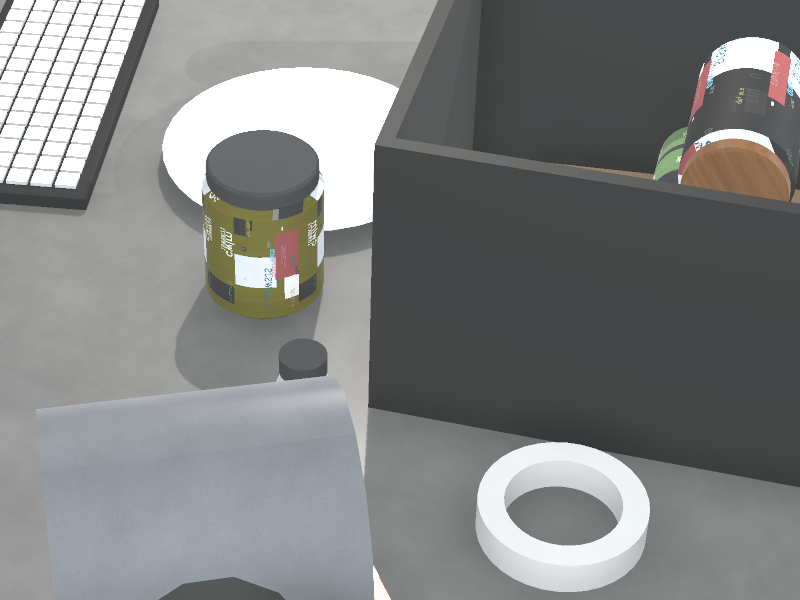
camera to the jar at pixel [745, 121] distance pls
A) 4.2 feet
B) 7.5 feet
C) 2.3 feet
A) 4.2 feet
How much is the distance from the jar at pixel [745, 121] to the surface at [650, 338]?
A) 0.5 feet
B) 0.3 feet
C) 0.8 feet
A) 0.5 feet
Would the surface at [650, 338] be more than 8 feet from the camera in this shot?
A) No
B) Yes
A) No
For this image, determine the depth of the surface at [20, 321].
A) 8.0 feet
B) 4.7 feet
B) 4.7 feet
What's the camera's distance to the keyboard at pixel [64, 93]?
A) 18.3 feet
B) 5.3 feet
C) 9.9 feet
B) 5.3 feet
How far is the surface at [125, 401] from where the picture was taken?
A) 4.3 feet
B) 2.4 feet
B) 2.4 feet
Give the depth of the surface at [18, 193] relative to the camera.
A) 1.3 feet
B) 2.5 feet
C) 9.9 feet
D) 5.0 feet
D) 5.0 feet
